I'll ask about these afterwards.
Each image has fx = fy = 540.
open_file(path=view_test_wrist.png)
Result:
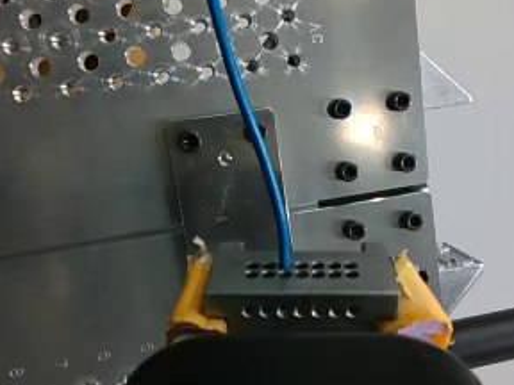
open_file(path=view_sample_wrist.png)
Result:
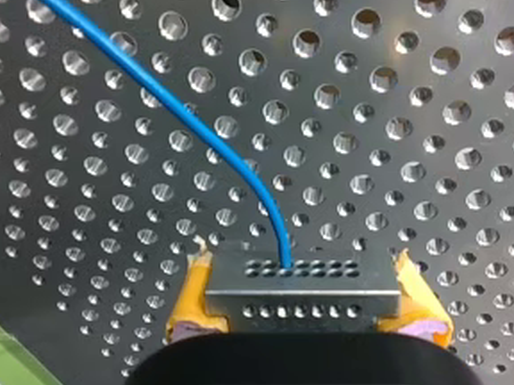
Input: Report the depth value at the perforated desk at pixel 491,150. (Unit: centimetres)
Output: 19.0
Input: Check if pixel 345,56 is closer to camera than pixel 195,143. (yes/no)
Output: yes
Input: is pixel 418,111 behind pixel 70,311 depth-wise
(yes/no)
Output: no
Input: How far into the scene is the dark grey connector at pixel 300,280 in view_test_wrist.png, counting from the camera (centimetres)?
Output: 12.3
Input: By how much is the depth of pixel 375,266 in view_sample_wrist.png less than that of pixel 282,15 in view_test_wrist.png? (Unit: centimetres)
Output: 12.4
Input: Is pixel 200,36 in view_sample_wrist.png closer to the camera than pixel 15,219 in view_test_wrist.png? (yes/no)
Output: yes
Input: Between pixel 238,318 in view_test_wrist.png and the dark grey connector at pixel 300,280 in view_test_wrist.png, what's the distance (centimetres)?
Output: 1.7
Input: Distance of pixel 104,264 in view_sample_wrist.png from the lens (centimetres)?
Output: 26.5
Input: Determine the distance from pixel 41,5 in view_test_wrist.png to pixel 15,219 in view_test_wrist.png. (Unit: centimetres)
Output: 9.4
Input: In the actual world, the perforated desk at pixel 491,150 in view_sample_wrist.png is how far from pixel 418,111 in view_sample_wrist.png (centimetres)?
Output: 3.2
